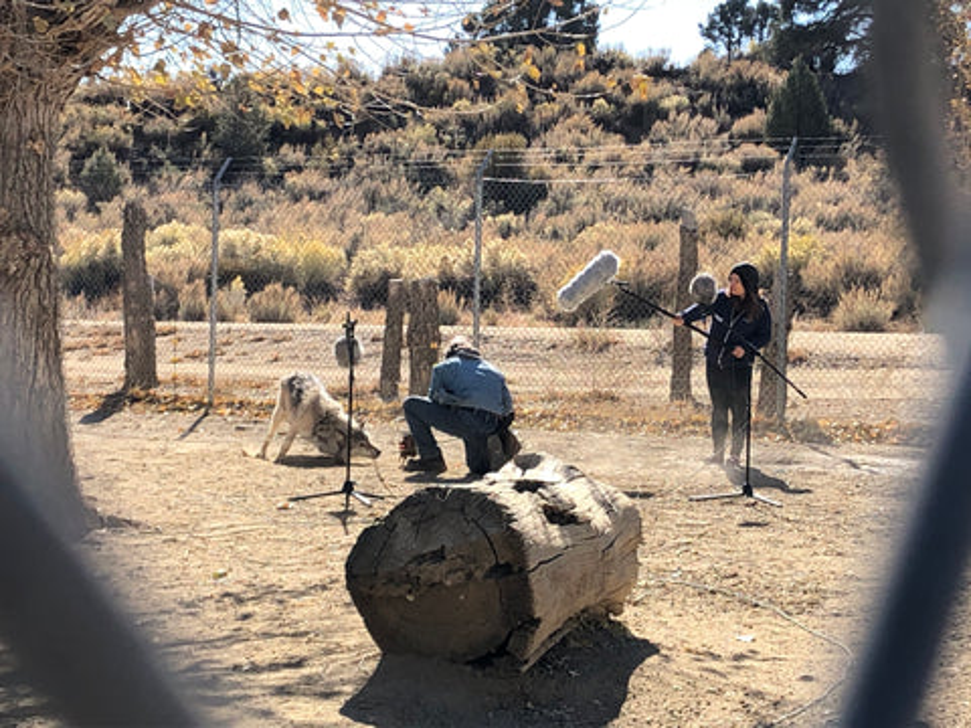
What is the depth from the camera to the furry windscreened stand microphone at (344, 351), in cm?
815.6
